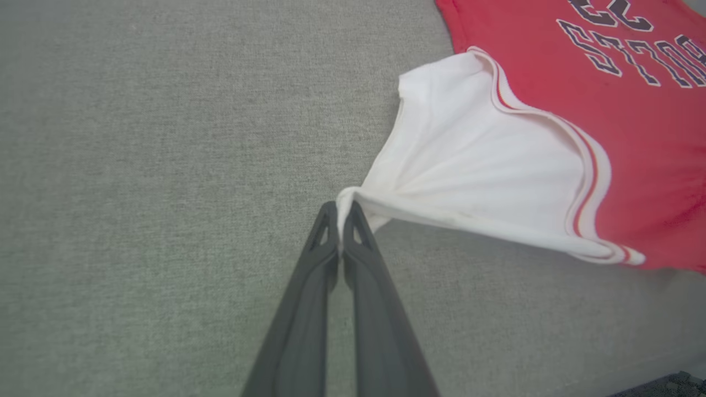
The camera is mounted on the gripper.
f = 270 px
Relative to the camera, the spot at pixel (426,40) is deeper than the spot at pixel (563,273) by 1.9 inches.
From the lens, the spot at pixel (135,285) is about 4.7 inches away.
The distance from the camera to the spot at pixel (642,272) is 6.0 inches.
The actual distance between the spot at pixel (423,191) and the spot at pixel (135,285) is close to 5.7 inches.
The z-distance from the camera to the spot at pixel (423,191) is 5.5 inches.
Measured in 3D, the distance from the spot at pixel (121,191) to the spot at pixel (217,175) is 1.9 inches.
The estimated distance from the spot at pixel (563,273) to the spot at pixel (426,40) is 6.8 inches.
